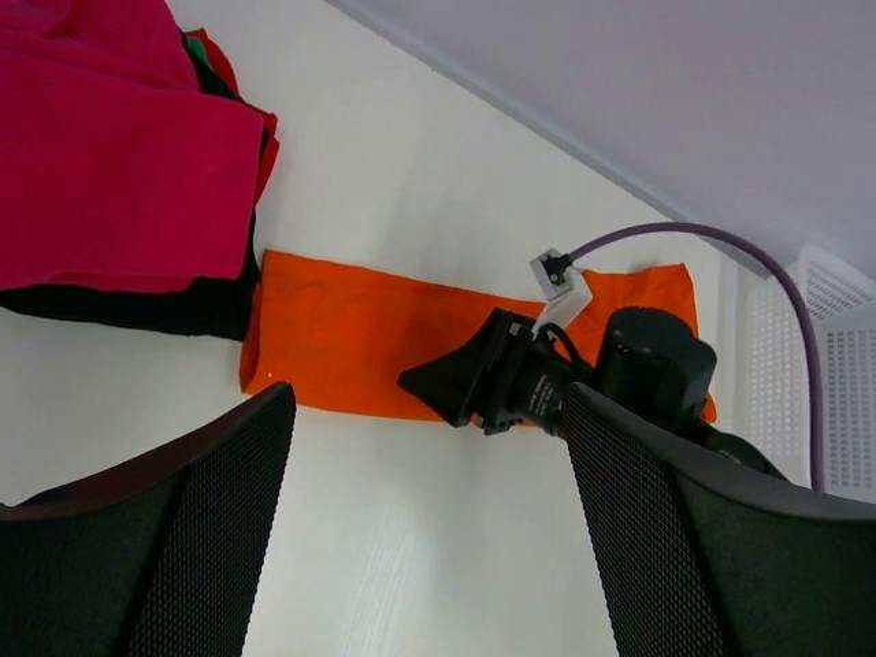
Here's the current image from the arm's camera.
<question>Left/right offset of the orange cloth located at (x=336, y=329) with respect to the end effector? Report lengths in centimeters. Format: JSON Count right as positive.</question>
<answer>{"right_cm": -9.1}</answer>
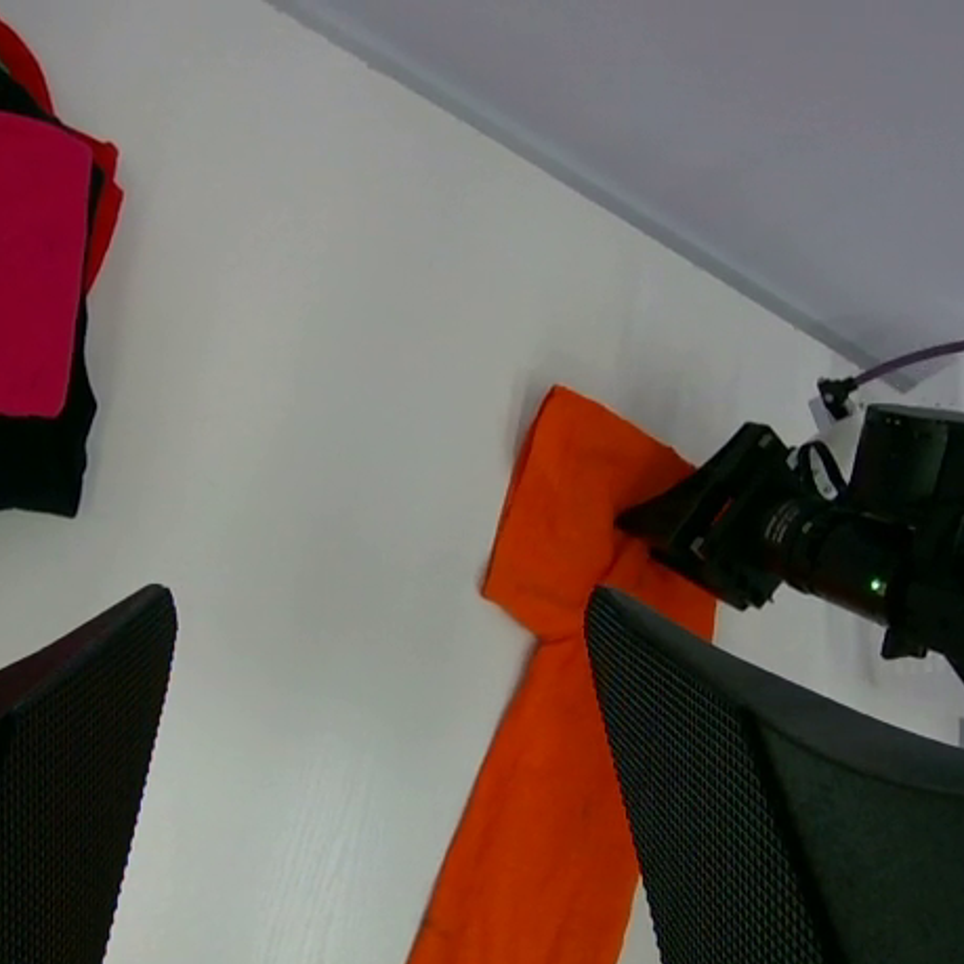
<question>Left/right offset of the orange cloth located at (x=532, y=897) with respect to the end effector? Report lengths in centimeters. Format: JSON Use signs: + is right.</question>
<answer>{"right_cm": 9.1}</answer>
